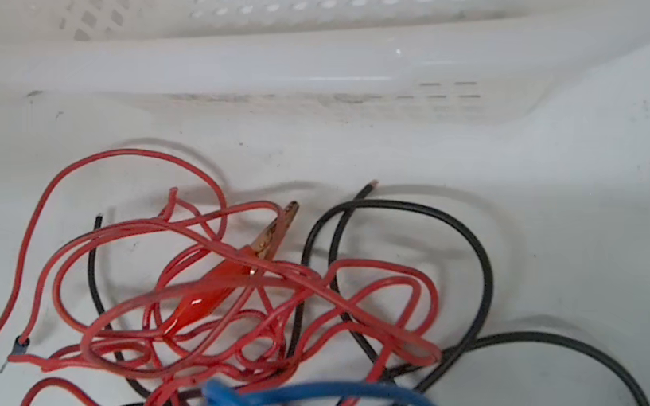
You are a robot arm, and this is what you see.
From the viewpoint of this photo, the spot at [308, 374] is 21.4 cm away.
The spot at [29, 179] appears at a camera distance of 29.3 cm.
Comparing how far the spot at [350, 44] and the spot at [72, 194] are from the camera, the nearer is the spot at [350, 44].
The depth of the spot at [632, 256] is 19.6 cm.
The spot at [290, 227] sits 23.6 cm from the camera.
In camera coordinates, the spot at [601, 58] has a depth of 11.5 cm.
